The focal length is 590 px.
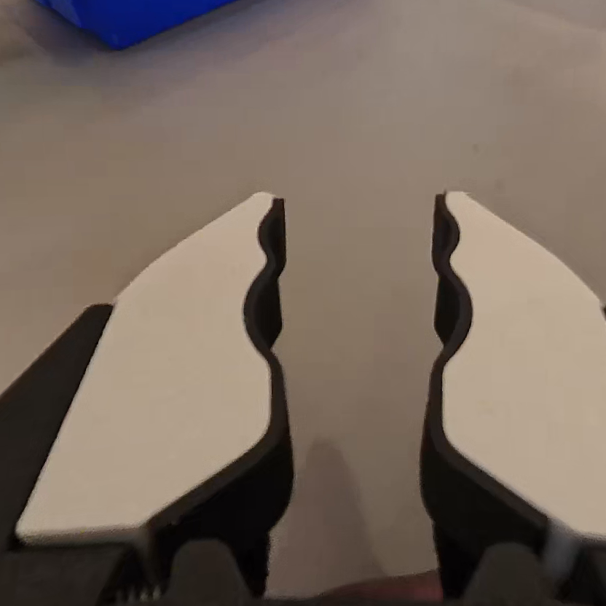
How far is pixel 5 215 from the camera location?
0.335 meters

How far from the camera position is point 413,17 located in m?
0.409

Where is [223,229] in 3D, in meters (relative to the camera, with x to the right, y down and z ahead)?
(-0.014, -0.015, 0.113)

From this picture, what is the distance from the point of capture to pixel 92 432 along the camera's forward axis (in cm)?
7.7

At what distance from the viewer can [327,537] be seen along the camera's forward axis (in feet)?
0.643

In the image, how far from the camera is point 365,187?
11.76 inches

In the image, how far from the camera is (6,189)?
0.350 metres

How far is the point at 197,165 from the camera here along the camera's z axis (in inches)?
13.22

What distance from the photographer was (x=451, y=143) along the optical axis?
310mm

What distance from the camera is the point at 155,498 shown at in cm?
6.9
